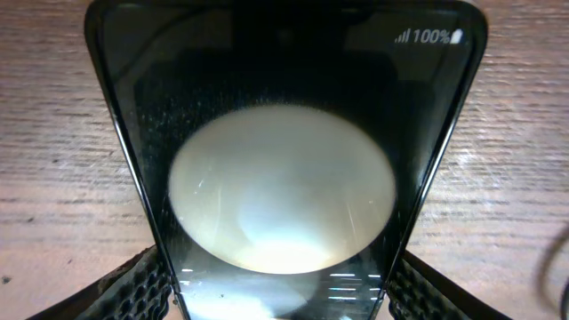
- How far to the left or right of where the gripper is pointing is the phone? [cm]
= left: 1.5
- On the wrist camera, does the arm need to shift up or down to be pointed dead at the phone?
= up
